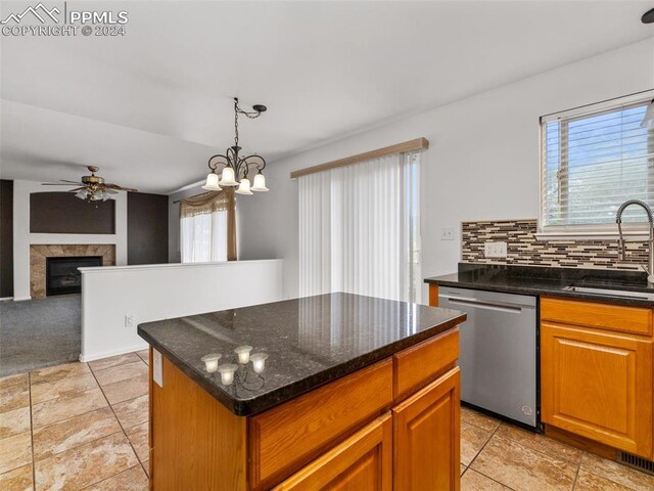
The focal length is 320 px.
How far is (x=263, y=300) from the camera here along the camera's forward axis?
4594mm

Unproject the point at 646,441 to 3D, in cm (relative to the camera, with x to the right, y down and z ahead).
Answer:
(155, 95, 153)

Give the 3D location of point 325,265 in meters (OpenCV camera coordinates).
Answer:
(-0.02, 0.24, 3.80)

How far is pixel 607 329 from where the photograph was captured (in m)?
1.61

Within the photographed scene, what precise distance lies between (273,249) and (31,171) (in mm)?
4497

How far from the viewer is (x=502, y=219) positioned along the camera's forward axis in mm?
2432

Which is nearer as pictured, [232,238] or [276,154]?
[276,154]

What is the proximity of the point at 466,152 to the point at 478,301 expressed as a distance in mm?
1279

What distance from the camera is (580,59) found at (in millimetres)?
2094

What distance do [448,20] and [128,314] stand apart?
3.83 m

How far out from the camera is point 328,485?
789 millimetres

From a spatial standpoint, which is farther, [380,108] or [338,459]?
[380,108]

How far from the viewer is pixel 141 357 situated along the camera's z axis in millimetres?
3271

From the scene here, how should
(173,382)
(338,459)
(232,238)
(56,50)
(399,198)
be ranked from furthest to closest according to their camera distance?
1. (232,238)
2. (399,198)
3. (56,50)
4. (173,382)
5. (338,459)

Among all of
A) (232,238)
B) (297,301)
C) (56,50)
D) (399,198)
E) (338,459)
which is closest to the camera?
(338,459)

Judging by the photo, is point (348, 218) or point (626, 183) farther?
point (348, 218)

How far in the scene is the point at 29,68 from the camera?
2.11m

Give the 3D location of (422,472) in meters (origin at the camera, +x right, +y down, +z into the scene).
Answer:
(0.33, 0.78, 1.09)

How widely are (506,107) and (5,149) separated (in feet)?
19.2

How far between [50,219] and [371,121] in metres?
7.15

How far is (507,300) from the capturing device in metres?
1.92

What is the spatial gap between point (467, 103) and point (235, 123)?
212 cm

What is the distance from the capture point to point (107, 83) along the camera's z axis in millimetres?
2316
